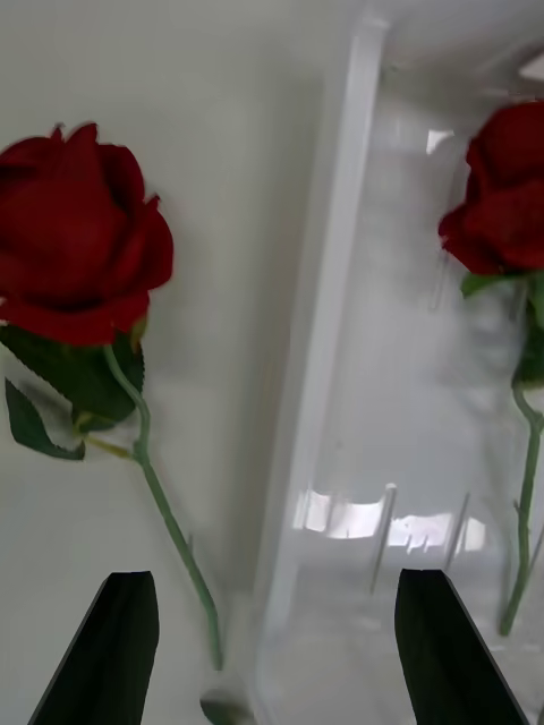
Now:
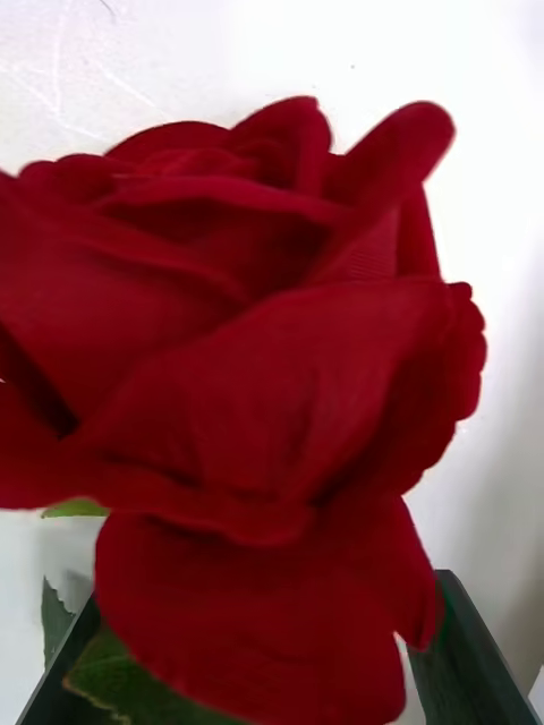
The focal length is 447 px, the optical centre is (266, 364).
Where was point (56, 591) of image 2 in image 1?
[13, 392]
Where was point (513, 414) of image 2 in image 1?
[255, 274]
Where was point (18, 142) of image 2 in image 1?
out of view
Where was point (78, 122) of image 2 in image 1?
out of view
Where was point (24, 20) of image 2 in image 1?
out of view
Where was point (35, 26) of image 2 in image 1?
out of view
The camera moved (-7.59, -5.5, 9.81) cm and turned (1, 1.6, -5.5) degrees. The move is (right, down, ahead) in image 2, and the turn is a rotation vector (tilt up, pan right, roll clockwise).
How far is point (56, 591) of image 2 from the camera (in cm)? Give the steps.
In image 1: (13, 392)
Lens distortion: small
Corrected for the turn = (13, 392) rotated by (-1, -1.6, 5.5) degrees = (-6, 375)
Parallax in y = 375 - 591 = -216 px
Pixels from centre = 375 - 364 = 11 px
Depth = (focal length · move down - pixels from centre · move ahead) / parallax = (447 · (-5.5) - 11 · 9.81) / (-216) = (-2458.5 - 107.91) / (-216) = -2566.41 / (-216) = 11.9 cm
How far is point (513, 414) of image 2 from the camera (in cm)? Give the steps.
In image 1: (255, 274)
Lens distortion: small
Corrected for the turn = (255, 274) rotated by (-1, -1.6, 5.5) degrees = (251, 281)
Parallax in x = 251 - 513 = -262 px
Pixels from centre = 251 - 266 = -15 px
Depth = (focal length · move right - pixels from centre · move ahead) / parallax = (447 · (-7.59) - (-15) · 9.81) / (-262) = (-3392.73 - (-147.15)) / (-262) = -3245.58 / (-262) = 12.4 cm
